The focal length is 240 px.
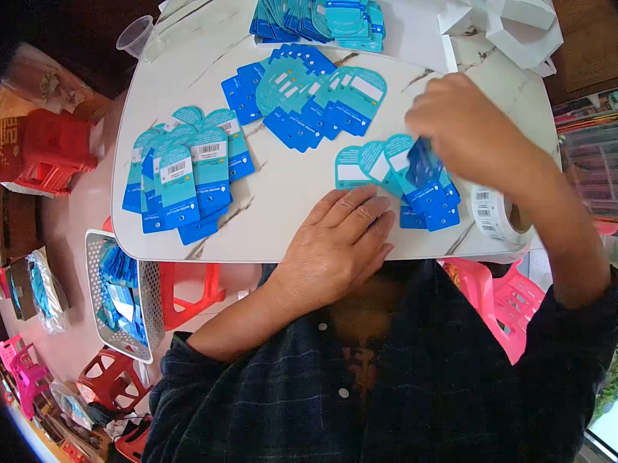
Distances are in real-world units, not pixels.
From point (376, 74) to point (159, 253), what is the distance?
35.5cm

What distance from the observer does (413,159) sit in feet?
0.63

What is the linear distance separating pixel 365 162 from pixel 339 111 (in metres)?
0.07

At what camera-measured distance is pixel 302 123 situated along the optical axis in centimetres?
24.6

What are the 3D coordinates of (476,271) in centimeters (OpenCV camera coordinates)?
(43.0, 10.4, 49.6)

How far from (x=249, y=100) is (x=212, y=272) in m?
0.69

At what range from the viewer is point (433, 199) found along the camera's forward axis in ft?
0.82

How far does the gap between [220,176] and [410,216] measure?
0.22 meters

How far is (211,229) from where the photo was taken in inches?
9.89

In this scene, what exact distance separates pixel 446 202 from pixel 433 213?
0.92 inches

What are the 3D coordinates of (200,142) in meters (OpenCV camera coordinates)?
(-0.127, -0.102, 0.241)

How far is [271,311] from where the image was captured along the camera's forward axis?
237 mm

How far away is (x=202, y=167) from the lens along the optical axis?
24.2cm

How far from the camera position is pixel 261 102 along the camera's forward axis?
9.27 inches

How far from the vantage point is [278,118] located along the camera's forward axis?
0.793 ft

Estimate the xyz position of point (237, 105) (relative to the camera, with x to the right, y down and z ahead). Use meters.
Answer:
(-0.087, -0.148, 0.243)

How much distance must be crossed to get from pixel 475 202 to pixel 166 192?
385 millimetres

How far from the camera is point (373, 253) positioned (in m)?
0.22
